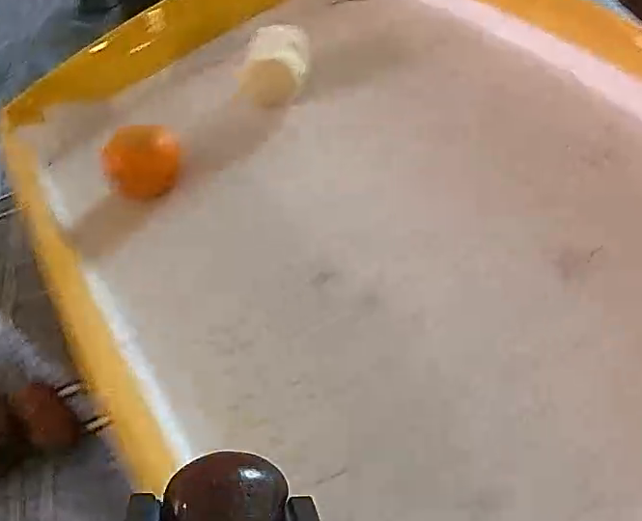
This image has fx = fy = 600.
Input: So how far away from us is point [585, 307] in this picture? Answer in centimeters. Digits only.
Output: 18.1
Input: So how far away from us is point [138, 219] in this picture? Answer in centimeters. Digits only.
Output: 25.1
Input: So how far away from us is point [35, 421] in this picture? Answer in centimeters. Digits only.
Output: 18.5
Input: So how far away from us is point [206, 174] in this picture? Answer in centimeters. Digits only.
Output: 25.8
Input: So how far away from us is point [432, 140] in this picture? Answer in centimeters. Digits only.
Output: 24.1
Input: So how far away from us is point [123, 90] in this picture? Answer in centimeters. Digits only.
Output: 30.4
